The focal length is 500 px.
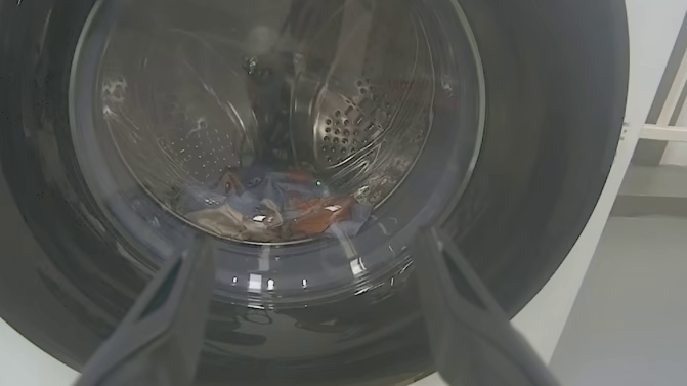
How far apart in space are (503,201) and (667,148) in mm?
1405

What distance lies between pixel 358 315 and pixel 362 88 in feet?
0.601

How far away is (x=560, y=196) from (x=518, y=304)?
0.095 m

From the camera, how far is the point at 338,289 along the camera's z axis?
0.424 meters

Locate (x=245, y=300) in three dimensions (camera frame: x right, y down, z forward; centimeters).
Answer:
(-8.1, 8.9, 41.8)

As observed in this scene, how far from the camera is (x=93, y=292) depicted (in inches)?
14.30

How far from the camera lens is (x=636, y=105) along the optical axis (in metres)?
0.401

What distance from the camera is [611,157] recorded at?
0.363m

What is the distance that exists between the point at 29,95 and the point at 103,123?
0.054 metres

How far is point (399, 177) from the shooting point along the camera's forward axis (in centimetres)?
42.6

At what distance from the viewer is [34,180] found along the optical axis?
32.7cm

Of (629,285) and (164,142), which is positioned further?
(629,285)

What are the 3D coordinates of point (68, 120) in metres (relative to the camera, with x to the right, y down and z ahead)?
(-0.189, -0.050, 0.334)

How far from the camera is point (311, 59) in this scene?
378mm

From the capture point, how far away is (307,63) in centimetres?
38.0

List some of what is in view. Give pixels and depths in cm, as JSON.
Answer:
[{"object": "drum", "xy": [349, 124], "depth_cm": 41.1}]

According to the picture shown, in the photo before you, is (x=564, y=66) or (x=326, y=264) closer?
(x=564, y=66)

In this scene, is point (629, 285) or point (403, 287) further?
point (629, 285)
